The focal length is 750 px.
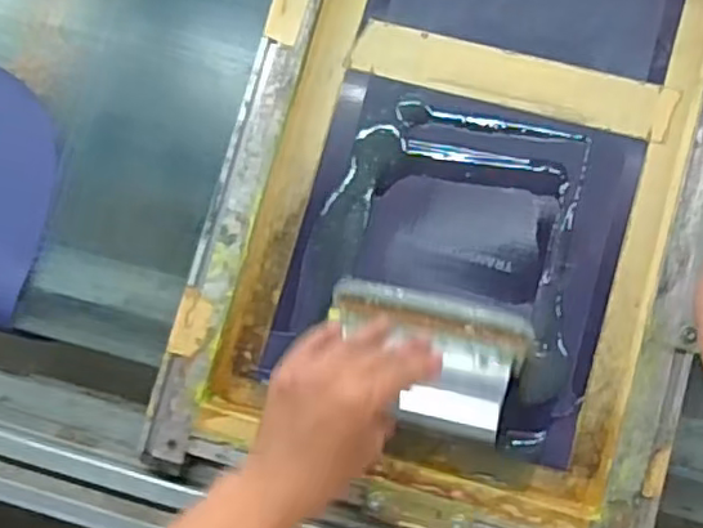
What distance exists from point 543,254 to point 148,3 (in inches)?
16.20

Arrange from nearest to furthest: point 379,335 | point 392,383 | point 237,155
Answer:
point 392,383 < point 379,335 < point 237,155

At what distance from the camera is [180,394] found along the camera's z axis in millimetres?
624

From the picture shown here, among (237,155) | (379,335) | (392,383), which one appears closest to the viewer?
(392,383)

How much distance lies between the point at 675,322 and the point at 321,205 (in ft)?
0.99

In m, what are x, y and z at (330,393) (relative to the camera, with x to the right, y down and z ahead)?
(-0.011, 0.080, 0.471)

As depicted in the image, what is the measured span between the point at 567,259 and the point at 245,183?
27.1 cm

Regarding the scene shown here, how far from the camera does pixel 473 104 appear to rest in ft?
2.03

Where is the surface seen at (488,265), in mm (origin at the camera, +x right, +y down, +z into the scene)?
(114, 2, 607)

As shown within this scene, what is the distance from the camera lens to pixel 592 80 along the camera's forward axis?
59.7 centimetres

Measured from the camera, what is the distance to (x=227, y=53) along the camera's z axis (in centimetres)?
67.4

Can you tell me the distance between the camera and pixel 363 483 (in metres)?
0.59

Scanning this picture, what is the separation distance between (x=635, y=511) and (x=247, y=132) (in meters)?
0.43

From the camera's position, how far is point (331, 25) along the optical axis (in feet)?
2.10

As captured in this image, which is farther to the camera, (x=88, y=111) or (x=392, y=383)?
(x=88, y=111)

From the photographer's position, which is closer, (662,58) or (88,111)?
(662,58)

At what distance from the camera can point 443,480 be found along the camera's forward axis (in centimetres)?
57.5

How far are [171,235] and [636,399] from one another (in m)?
0.41

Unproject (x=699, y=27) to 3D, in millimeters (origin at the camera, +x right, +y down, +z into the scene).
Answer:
(290, -197, 583)

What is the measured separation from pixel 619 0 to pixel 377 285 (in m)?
0.32

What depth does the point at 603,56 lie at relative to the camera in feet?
1.99

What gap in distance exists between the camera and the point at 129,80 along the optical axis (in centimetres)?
68.2
